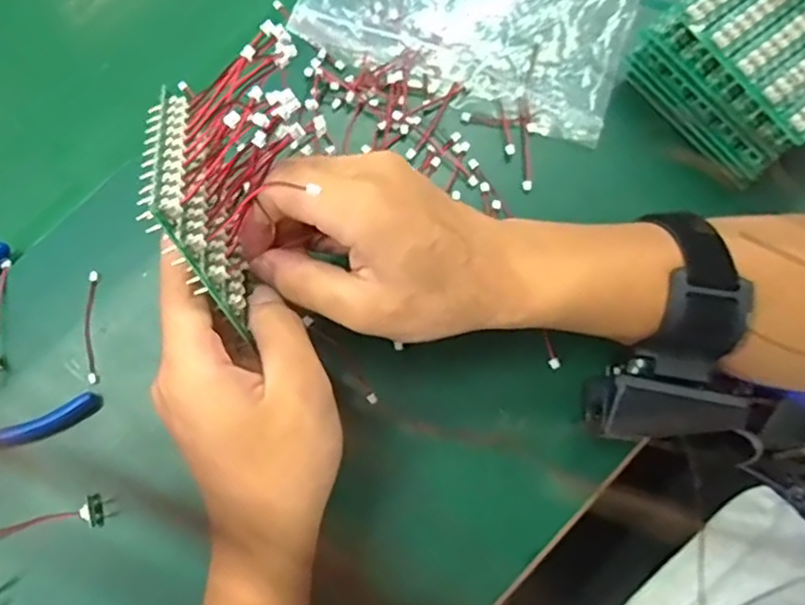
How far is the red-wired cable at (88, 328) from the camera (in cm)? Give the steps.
Endpoints: (91, 271), (91, 387)
Real size ≈ 5.9 cm
Size in pixels = 387 - 271 = 116 px
Focal length ≈ 660 px
Depth = focal length × real size / size in pixels = 660 × 5.9 / 116 = 33.6 cm
